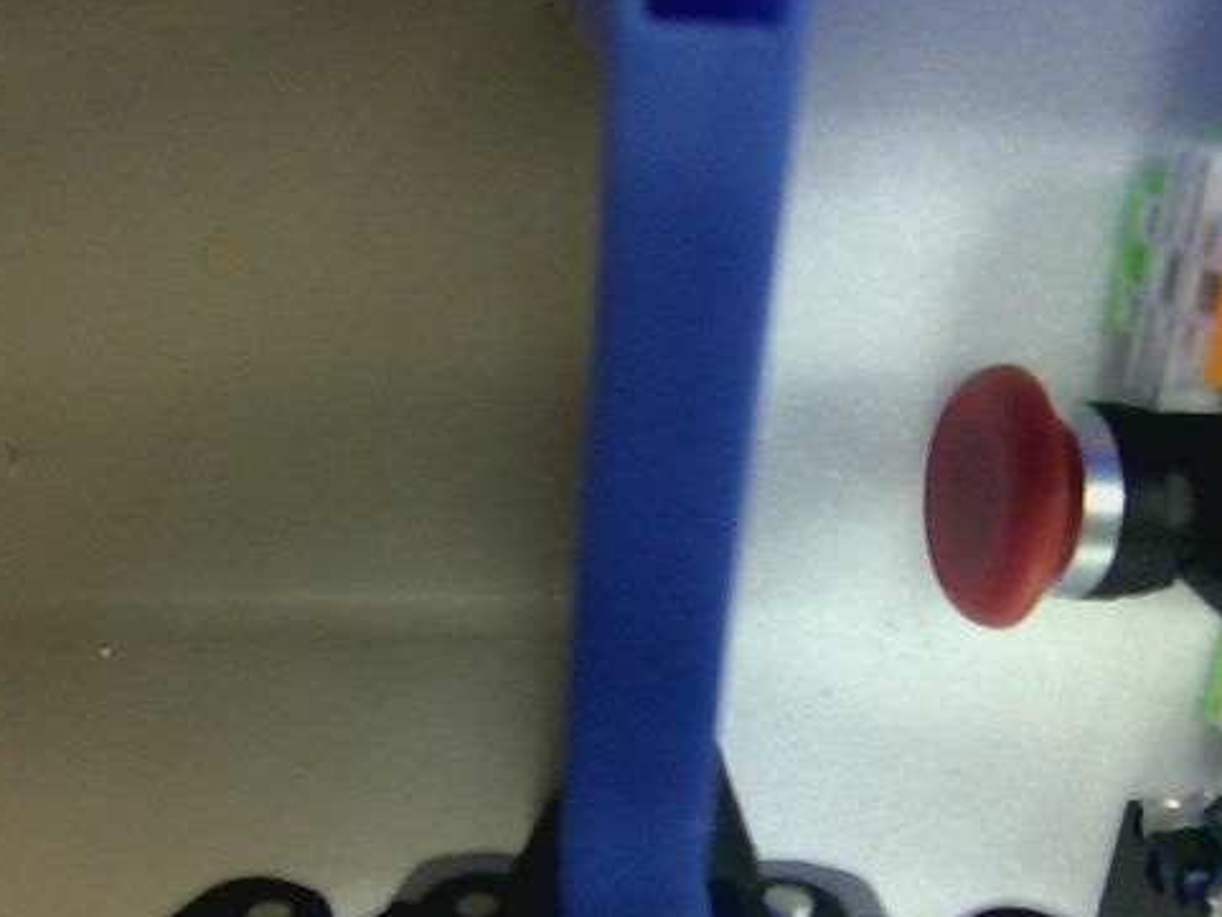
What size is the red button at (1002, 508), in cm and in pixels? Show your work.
Physical span ≈ 3.6 cm
Edge pixels: (1002, 364), (1002, 626)
Apparent span = 626 - 364 = 262 px
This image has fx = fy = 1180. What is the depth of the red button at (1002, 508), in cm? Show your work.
Distance = focal length · physical span / apparent span = 1180 · 3.6 / 262 = 16.2 cm
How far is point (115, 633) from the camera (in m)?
0.229
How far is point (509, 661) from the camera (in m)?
0.230
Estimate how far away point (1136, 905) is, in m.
0.202
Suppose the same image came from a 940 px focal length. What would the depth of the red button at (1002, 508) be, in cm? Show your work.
Distance = focal length · physical span / apparent span = 940 · 3.6 / 262 = 12.9 cm
